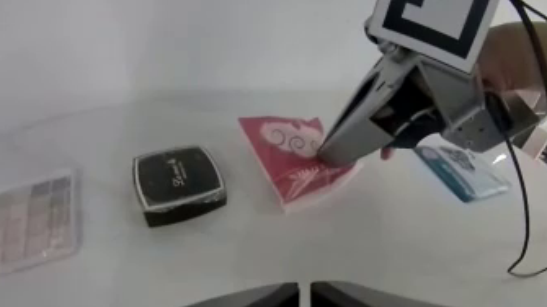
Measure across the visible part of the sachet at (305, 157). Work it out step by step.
Actual span ~ 8.8 cm
Opposite edges: (285, 117), (324, 195)
Span in pixels = sqrt((324 - 285)**2 + (195 - 117)**2) = 87 px
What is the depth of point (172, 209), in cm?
16.4
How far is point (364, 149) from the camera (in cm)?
19.0
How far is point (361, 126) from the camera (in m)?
0.176
